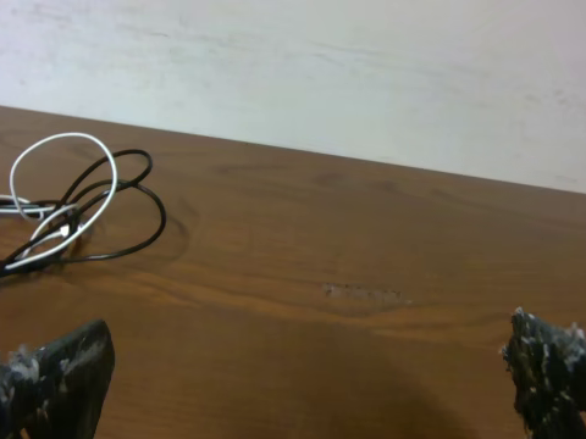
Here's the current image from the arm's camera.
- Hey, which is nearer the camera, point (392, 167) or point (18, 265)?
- Point (18, 265)
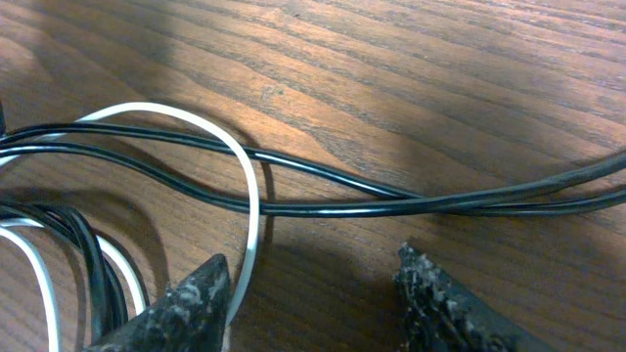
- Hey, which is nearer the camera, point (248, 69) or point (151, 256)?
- Point (151, 256)
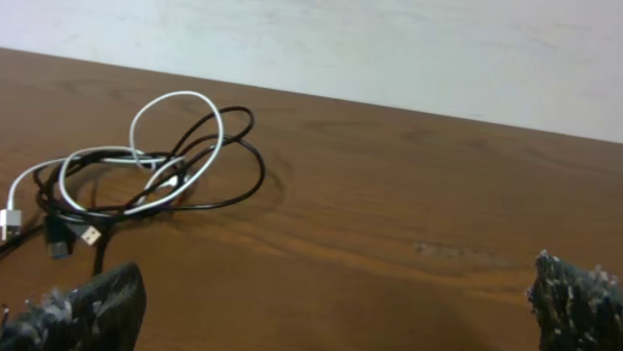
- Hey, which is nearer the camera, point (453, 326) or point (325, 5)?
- Point (453, 326)
